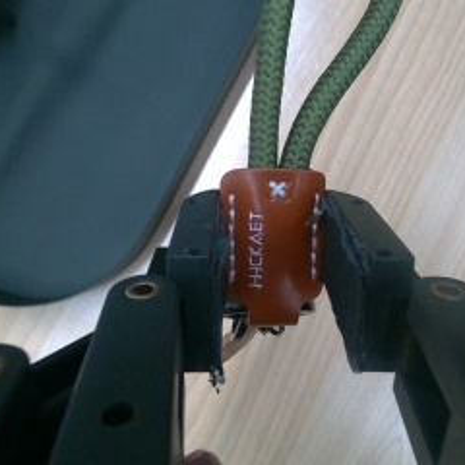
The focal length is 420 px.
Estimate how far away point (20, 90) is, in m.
0.254
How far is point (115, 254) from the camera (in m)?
0.252
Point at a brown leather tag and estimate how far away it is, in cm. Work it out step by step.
Location: (270, 198)
Edge pixels: (273, 169), (273, 324)
Apparent size = 324 - 169 = 155 px
Physical size ~ 3.4 cm
Distance = focal length * physical size / apparent size = 420 * 3.4 / 155 = 9.2 cm
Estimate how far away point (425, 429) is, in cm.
6.7
